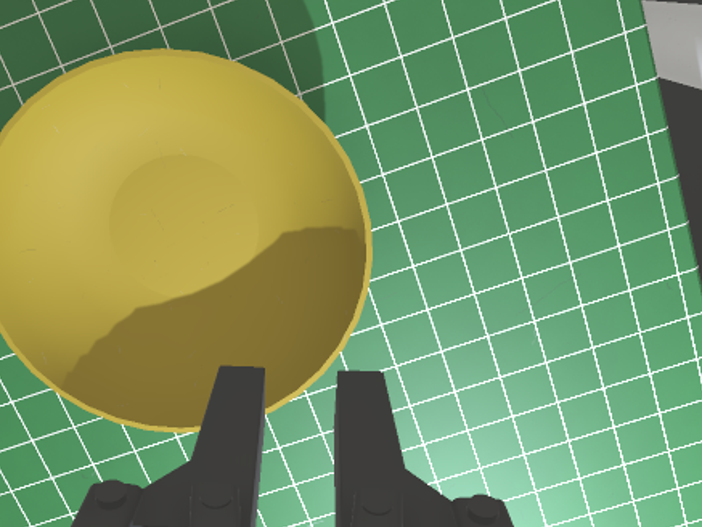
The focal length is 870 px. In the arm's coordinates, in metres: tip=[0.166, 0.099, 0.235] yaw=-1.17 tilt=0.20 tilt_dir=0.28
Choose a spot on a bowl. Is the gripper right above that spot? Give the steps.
Bowl: at (169, 236)
Going straight down, the gripper lands at: (295, 133)
Gap right in the image ≈ -0.065 m
Gap up in the image ≈ -0.061 m
Image right, in the arm's axes = (cos(yaw), sin(yaw)) = (cos(-1.17), sin(-1.17)) = (0.390, -0.921)
Image up, in the arm's axes = (-sin(yaw), cos(yaw)) = (0.921, 0.390)
Move = gap right × image right + gap up × image up = -0.065 × (0.390, -0.921) + (-0.061) × (0.921, 0.390) = (-0.082, 0.036) m
New position = tip + move = (0.166, 0.099) + (-0.082, 0.036) = (0.084, 0.135) m
Distance to move = √((-0.082)² + 0.036²) = 0.090 m
Lined up (within 0.02 m)? 0.090 ≥ 0.02, so no
